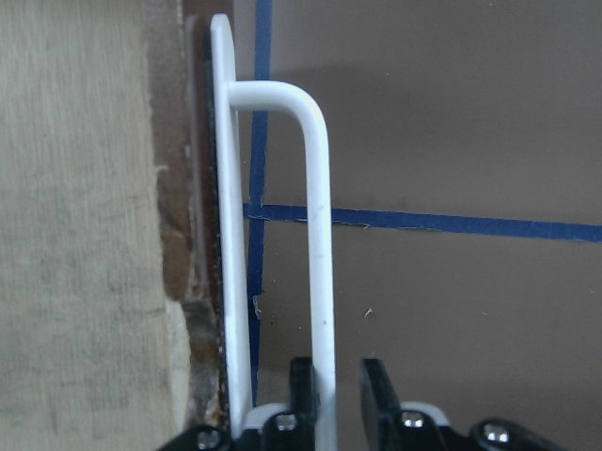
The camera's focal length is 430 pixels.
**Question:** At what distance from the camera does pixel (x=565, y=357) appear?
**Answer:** 10.0 in

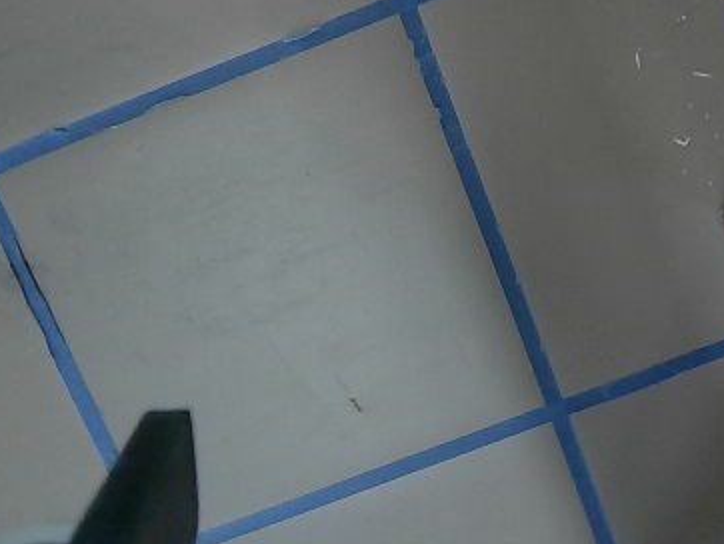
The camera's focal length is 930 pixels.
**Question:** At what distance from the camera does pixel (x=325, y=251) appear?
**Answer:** 19.5 in

